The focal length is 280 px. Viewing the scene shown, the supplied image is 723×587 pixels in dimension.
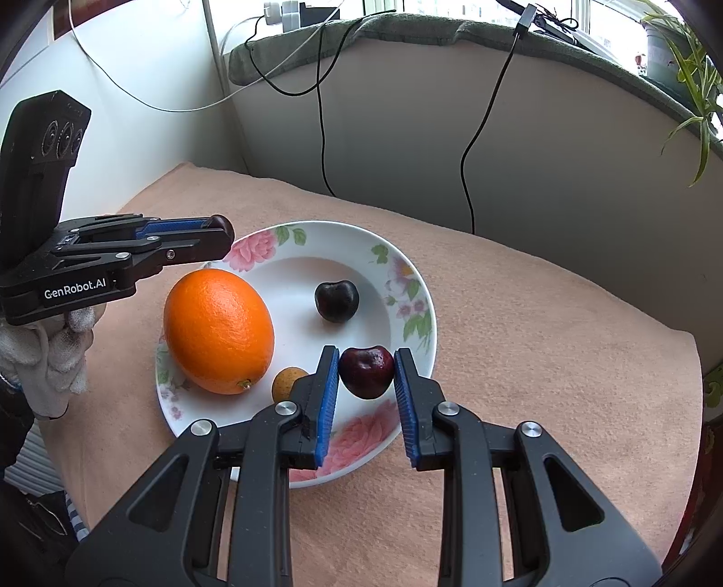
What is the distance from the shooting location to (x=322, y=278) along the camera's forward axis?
0.650 feet

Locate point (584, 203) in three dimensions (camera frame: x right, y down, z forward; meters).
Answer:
(0.271, -0.100, 0.250)

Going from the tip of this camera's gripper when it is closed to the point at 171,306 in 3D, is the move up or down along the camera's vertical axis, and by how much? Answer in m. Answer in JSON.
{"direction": "up", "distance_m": 0.025}

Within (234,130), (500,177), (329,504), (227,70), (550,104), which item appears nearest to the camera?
(329,504)

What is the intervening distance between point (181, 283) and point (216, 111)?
517 mm

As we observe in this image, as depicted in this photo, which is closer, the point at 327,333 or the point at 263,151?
the point at 327,333

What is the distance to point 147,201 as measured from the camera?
355 mm

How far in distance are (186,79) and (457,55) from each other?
479 millimetres

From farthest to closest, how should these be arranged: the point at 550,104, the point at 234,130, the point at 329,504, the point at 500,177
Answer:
1. the point at 234,130
2. the point at 500,177
3. the point at 550,104
4. the point at 329,504

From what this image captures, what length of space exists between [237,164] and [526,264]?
0.609 metres

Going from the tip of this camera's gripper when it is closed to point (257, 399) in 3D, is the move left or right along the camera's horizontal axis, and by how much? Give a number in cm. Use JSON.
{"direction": "left", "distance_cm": 6.5}

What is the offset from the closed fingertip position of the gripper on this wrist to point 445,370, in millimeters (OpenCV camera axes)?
(49, 15, 30)

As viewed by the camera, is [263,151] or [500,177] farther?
[263,151]

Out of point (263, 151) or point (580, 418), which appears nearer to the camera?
point (580, 418)

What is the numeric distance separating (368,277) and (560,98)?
28.2 centimetres

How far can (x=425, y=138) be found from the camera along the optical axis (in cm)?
31.3

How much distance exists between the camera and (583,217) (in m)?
0.263

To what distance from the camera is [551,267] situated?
0.200m

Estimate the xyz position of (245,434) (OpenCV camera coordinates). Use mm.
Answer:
(-35, 44, 69)

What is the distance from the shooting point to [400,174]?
371 millimetres

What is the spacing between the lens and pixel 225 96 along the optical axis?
0.431m

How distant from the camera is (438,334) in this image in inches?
6.87

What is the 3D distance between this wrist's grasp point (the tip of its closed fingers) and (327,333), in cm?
5.5

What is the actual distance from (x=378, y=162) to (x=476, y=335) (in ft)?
0.975

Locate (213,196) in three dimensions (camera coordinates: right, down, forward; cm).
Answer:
(-19.8, -11.8, 31.6)

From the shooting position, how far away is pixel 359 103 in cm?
31.8

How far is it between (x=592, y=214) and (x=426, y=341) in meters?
0.300
